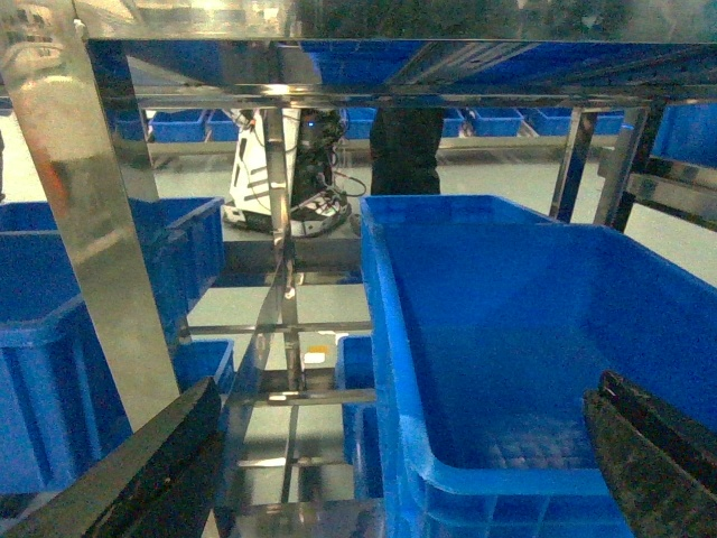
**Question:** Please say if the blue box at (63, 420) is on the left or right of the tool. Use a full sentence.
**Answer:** Relative to my fingers, the blue box at (63, 420) is on my left.

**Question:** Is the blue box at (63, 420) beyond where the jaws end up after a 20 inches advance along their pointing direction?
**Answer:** no

